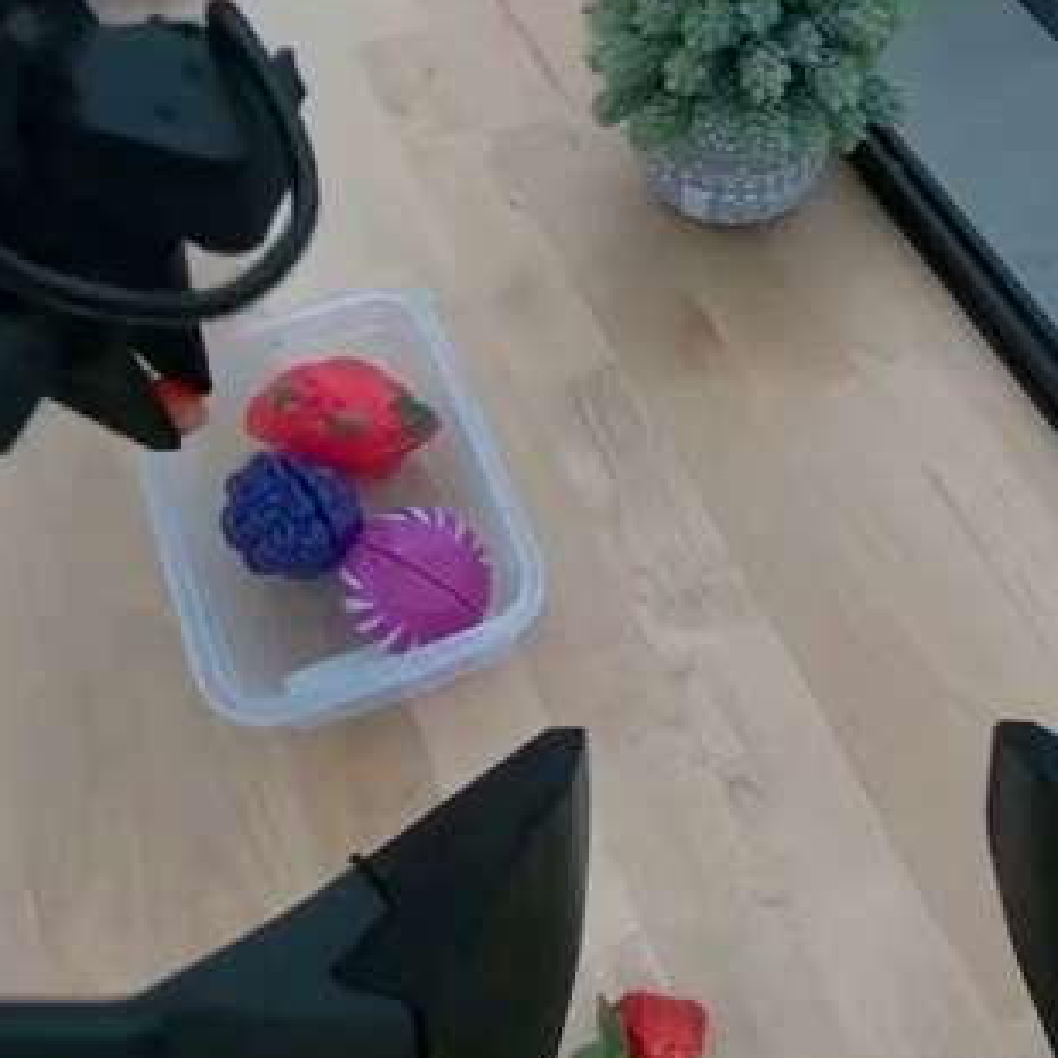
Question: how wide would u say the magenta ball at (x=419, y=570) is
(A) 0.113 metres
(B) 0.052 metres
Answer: B

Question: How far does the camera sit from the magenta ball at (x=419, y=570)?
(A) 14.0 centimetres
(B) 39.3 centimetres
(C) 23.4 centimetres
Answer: B

